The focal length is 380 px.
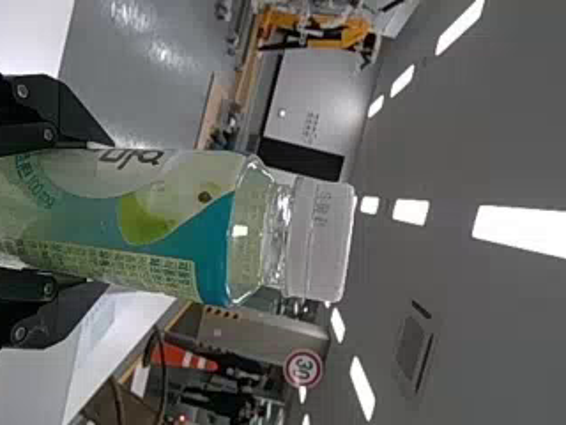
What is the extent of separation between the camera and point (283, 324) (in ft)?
26.37

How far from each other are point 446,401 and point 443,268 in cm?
122.0

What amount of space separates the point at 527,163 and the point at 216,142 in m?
3.45

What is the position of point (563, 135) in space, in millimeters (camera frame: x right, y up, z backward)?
(1894, 522, -2622)

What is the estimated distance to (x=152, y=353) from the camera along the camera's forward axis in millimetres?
4442

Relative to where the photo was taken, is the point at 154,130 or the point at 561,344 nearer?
the point at 561,344

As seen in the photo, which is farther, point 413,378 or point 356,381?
point 356,381

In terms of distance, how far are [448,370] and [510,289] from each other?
940mm

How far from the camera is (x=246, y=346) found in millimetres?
7945

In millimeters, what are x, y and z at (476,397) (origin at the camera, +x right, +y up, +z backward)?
(1373, -1314, -2742)

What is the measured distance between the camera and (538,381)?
7.304 ft

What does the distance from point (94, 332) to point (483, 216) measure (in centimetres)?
316.2

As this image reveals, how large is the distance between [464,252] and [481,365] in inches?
40.72

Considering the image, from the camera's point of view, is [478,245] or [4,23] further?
[478,245]

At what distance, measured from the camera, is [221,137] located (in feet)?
16.50

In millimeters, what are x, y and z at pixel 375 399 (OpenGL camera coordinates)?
(1088, -2194, -4516)

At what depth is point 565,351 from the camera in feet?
6.90

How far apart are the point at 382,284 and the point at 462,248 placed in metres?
1.97

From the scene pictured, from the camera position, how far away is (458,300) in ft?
10.86

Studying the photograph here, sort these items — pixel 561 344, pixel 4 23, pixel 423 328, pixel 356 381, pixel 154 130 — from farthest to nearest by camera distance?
pixel 356 381
pixel 423 328
pixel 154 130
pixel 561 344
pixel 4 23

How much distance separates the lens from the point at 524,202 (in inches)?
111.19

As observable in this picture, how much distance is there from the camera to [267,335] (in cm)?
796.4

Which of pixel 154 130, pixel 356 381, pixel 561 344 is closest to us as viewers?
pixel 561 344
